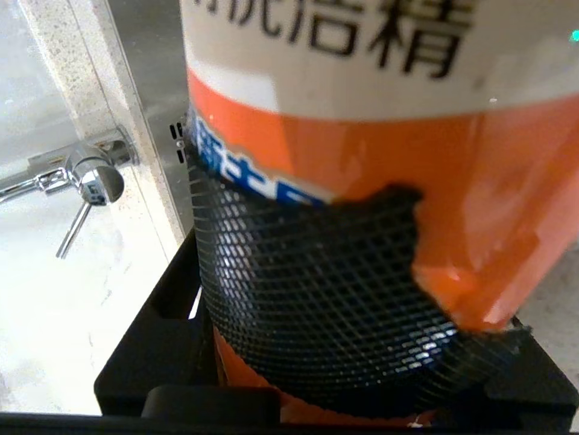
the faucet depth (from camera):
0.39 meters
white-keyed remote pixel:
not in frame
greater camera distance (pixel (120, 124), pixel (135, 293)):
pixel (135, 293)
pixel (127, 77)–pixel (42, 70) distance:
0.11 meters
